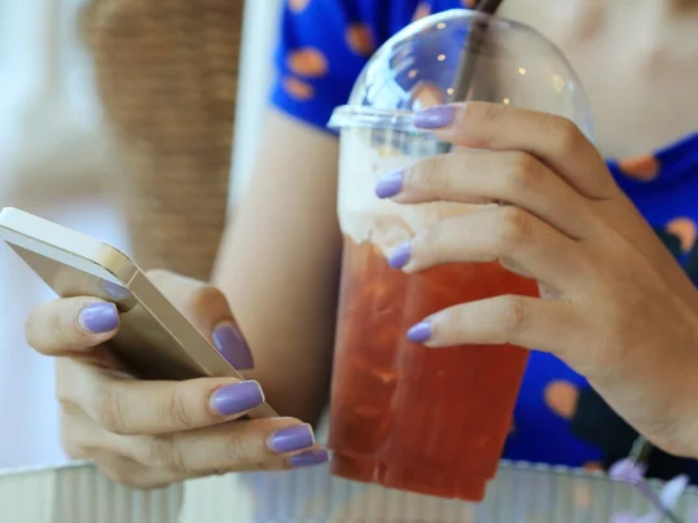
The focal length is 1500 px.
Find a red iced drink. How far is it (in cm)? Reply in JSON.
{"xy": [383, 302], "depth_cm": 57.6}
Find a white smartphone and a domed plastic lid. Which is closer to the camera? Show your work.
White smartphone: pixel (123, 288), depth ≈ 48.7 cm
Domed plastic lid: pixel (443, 60), depth ≈ 58.0 cm
Comparison: 48.7 < 58.0
Closer to the camera: white smartphone
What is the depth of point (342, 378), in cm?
60.2
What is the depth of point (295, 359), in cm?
75.1
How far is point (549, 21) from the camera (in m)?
0.750
